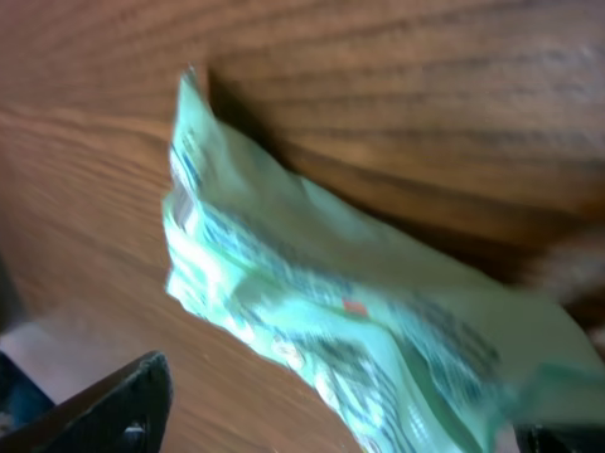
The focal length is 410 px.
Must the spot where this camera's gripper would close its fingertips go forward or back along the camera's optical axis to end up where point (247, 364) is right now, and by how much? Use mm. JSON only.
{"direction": "forward", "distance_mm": 90}

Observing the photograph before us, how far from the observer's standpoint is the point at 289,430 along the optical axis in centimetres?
18.5

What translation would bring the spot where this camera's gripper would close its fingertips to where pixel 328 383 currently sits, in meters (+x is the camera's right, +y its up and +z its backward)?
(-0.002, -0.003, -0.004)

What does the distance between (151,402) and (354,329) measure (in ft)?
0.149

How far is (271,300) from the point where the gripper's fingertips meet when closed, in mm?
24

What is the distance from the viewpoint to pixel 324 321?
95 millimetres

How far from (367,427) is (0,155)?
0.304 metres

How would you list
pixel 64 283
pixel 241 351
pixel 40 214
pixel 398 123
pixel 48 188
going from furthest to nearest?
pixel 64 283 → pixel 40 214 → pixel 48 188 → pixel 241 351 → pixel 398 123

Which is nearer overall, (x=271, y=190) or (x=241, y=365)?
(x=271, y=190)

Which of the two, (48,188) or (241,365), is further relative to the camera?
(48,188)

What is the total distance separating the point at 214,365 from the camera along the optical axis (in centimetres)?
20.7

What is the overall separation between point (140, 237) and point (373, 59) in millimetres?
152

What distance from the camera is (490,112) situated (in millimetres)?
78

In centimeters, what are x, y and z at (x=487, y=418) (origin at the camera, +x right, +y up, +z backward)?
(3.4, -3.6, -7.3)

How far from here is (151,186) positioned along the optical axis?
0.176 m

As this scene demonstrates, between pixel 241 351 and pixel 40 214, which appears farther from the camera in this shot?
pixel 40 214

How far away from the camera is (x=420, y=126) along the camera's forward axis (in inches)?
3.50

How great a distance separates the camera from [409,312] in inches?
3.23

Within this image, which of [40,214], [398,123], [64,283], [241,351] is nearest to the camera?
[398,123]

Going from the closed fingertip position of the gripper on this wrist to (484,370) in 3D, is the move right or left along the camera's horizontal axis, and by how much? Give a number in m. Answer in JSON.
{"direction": "right", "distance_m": 0.026}

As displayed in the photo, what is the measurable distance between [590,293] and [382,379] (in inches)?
1.84

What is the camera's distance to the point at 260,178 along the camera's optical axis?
11.3 cm

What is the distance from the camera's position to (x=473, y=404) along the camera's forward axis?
0.244ft

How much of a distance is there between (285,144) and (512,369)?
8.0cm

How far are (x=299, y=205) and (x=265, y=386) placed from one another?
0.106 metres

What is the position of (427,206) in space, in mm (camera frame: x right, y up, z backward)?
(30, 5, -96)

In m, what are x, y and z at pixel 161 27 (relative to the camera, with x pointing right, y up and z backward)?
(-0.044, 0.063, -0.132)
